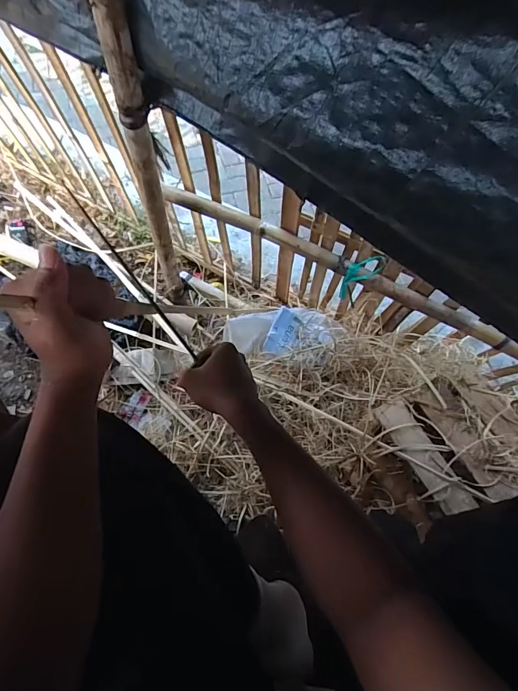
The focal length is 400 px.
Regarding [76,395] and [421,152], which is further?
[421,152]

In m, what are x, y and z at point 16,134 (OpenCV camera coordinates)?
(-0.920, -0.798, 1.497)

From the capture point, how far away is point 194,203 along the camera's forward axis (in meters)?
1.00

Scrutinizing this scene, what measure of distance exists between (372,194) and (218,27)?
0.996 ft

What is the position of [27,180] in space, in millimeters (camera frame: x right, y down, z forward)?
(-904, -642, 1541)

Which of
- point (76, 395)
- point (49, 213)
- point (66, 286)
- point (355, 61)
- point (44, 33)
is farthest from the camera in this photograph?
point (49, 213)

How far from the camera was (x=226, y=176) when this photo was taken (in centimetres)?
232.2

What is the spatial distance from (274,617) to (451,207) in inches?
22.09

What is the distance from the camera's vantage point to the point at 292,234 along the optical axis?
0.94 meters

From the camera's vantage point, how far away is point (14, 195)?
5.034 ft

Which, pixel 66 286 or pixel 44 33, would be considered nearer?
pixel 66 286

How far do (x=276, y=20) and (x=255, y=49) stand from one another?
0.04 meters

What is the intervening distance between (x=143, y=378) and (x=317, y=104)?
3.160ft

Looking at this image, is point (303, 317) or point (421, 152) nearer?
point (421, 152)

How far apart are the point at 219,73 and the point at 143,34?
0.16m

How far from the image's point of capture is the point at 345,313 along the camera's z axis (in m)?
1.21

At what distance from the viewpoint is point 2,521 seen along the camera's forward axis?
311 millimetres

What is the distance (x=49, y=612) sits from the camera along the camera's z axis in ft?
0.96

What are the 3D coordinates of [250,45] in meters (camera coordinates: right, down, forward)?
(-0.011, -0.388, 0.511)

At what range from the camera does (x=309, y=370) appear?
1.13 m

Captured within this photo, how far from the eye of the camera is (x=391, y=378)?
116.4cm

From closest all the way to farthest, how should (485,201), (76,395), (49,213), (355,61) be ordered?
(76,395) → (485,201) → (355,61) → (49,213)
